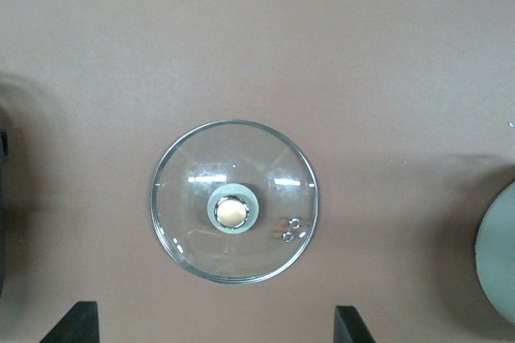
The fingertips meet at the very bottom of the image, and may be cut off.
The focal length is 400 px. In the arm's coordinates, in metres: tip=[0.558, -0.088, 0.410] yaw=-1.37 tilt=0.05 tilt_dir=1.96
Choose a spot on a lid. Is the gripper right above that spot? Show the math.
Lid: pixel (233, 200)
Where the gripper would land: (248, 194)
Offset right in the picture: about -0.019 m
Offset up in the picture: about -0.004 m
Picture right, in the arm's axes = (cos(yaw), sin(yaw)) = (cos(-1.37), sin(-1.37)) = (0.199, -0.980)
Picture up, in the arm's axes = (-sin(yaw), cos(yaw)) = (0.980, 0.199)
Move = offset right * picture right + offset up * picture up = -0.019 * (0.199, -0.980) + (-0.004) * (0.980, 0.199) = (-0.008, 0.018) m
Goal = tip + move = (0.558, -0.088) + (-0.008, 0.018) = (0.550, -0.070) m
Distance to move = sqrt((-0.008)^2 + 0.018^2) = 0.01970 m
Lined up (within 0.02 m)? 0.01970 < 0.02, so yes
